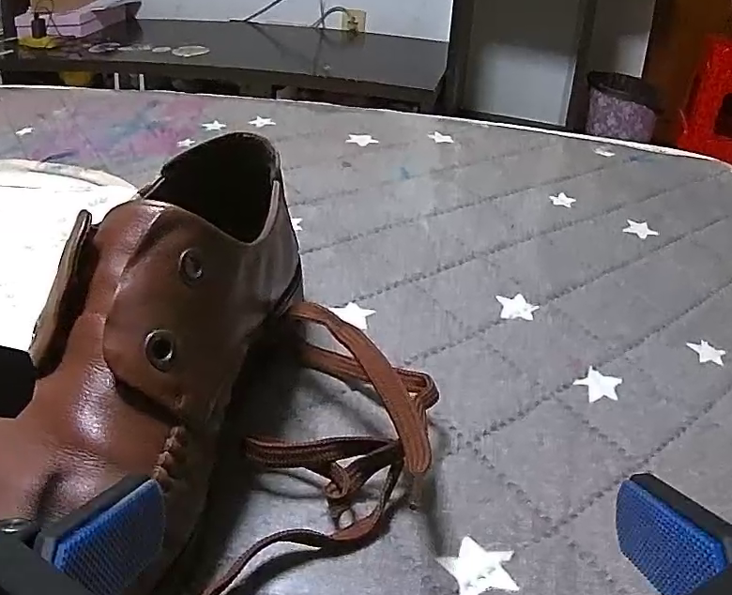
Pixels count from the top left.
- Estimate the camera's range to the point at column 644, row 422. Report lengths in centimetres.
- I'd say 29.7cm.
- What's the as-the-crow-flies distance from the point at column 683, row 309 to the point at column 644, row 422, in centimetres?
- Somewhere around 10.9cm.
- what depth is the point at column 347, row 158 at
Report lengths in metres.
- 0.523m, roughly.
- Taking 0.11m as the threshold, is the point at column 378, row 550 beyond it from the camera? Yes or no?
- Yes.
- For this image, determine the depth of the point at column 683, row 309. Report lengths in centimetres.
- Maybe 37.5cm.
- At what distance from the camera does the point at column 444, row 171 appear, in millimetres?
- Somewhere near 510mm.
